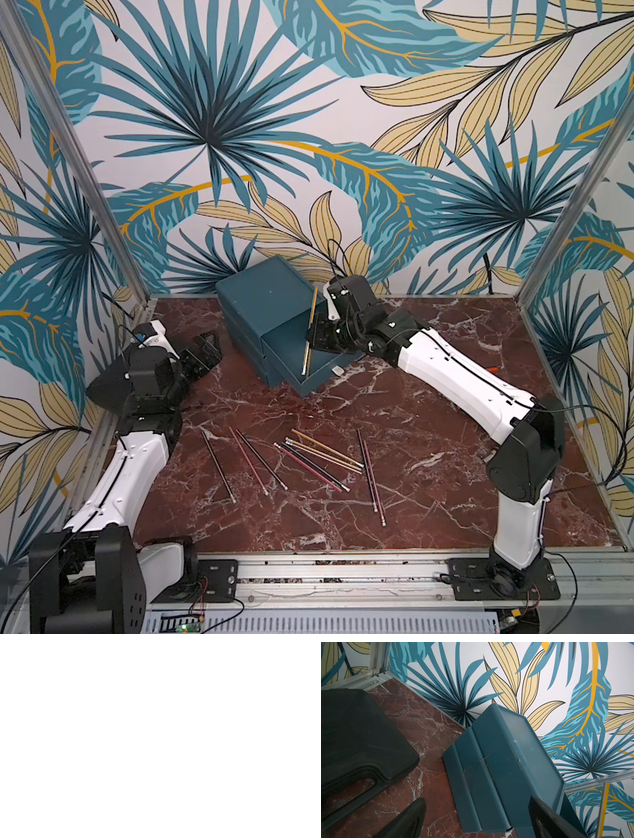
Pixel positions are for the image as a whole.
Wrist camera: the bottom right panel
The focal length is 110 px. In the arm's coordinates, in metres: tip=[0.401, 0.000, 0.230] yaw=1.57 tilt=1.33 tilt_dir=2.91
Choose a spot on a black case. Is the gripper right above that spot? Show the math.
Black case: at (355, 735)
Spot straight below the gripper: (402, 830)
Gap right in the picture ≈ -0.135 m
Gap up in the picture ≈ 0.101 m
Picture right, in the arm's axes = (cos(yaw), sin(yaw)) = (cos(1.57), sin(1.57)) = (0.001, 1.000)
Picture up, in the arm's axes = (-sin(yaw), cos(yaw)) = (-1.000, 0.001)
Move = gap right × picture right + gap up × picture up = -0.135 × (0.001, 1.000) + 0.101 × (-1.000, 0.001) = (-0.101, -0.135) m
Target = tip + move = (0.401, 0.000) + (-0.101, -0.135) = (0.300, -0.135) m
Distance to move = √((-0.101)² + (-0.135)²) = 0.169 m
Lined up (within 0.02 m)? 0.169 ≥ 0.02, so no
